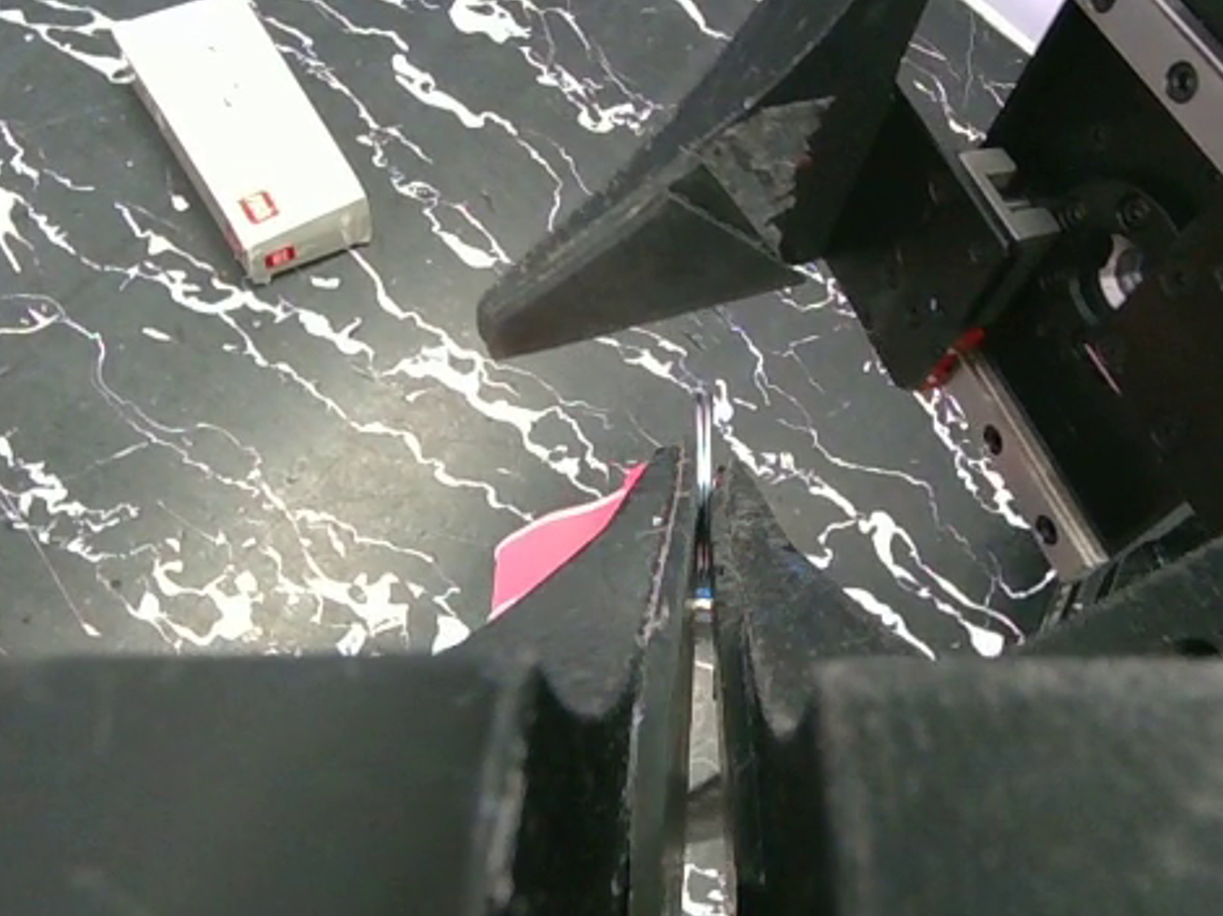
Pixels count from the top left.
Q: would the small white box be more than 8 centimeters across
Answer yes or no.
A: No
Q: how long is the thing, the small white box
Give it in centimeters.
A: around 12 centimeters
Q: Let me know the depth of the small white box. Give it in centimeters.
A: That's 42 centimeters.
